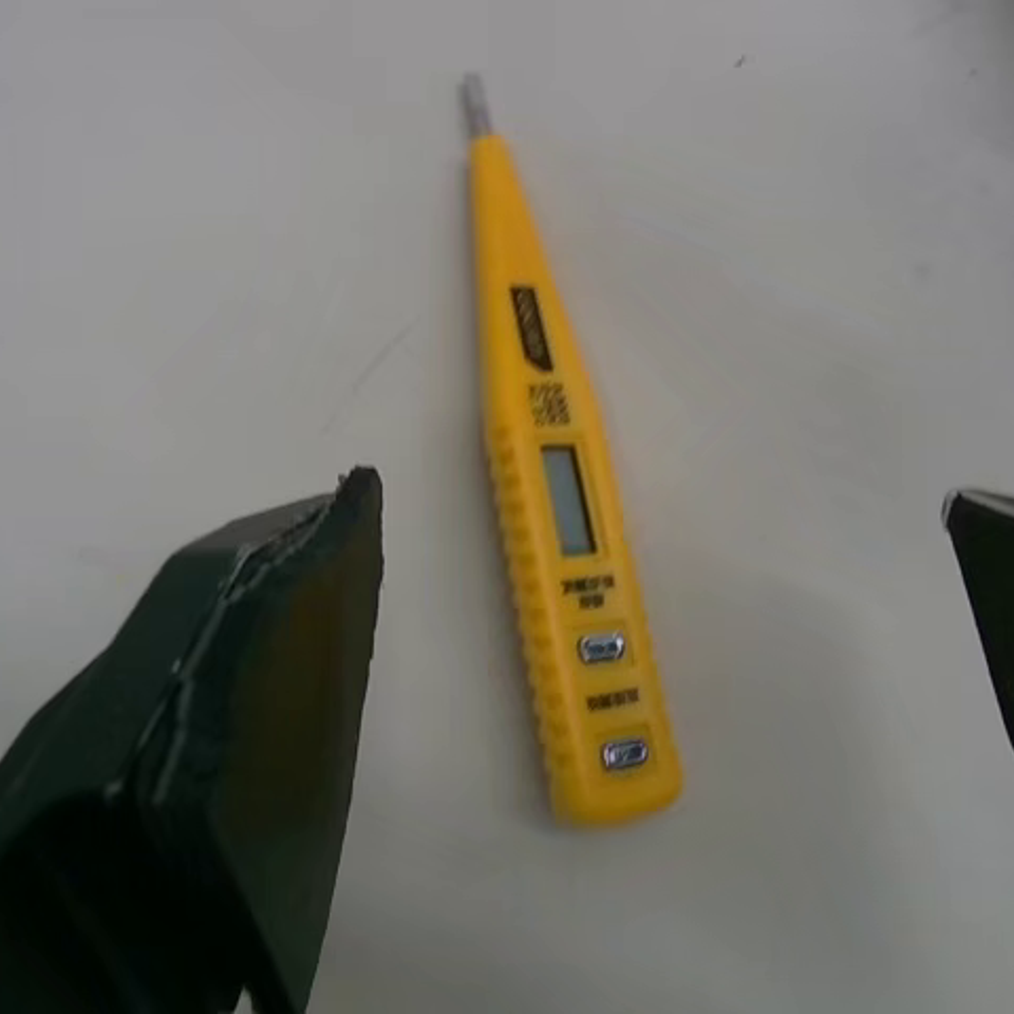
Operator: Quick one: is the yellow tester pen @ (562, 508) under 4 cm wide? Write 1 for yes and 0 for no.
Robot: 1
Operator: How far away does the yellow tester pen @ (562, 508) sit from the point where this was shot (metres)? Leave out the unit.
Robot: 0.140
